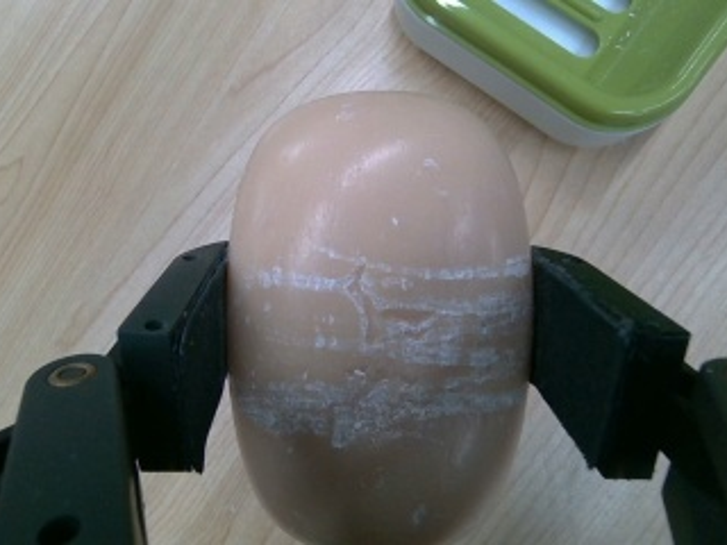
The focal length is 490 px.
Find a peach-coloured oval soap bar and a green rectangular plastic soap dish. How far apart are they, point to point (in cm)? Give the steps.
Peach-coloured oval soap bar: pixel (380, 266), depth ~ 7.4 cm
Green rectangular plastic soap dish: pixel (594, 64), depth ~ 15.6 cm
Difference in the image plane ~ 10.2 cm
Depth difference = 15.6 - 7.4 = 8.2 cm
Straight-line distance = sqrt(difference in the image plane**2 + depth difference**2) = sqrt(10.2**2 + 8.2**2) = 13.1 cm
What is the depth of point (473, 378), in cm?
7.7
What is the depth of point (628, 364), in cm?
6.6
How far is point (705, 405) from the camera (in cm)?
6.2
